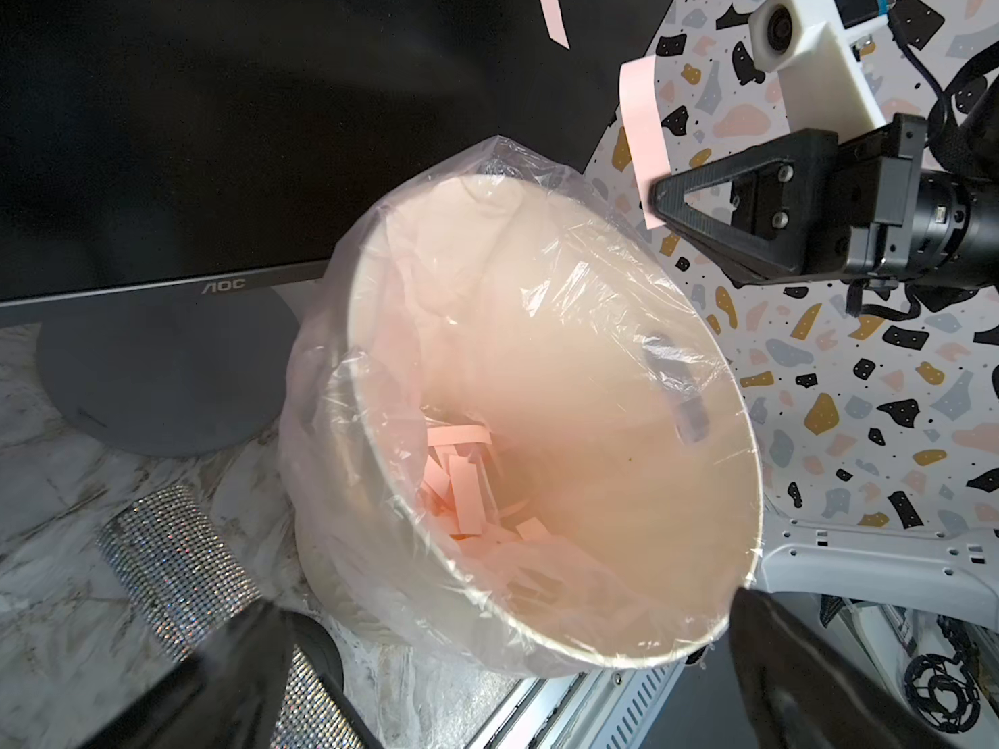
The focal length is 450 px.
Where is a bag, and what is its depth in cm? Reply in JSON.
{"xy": [321, 431], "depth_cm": 17.0}
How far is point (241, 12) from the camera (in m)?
0.17
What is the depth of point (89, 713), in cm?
29.7
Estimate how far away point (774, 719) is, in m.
0.08
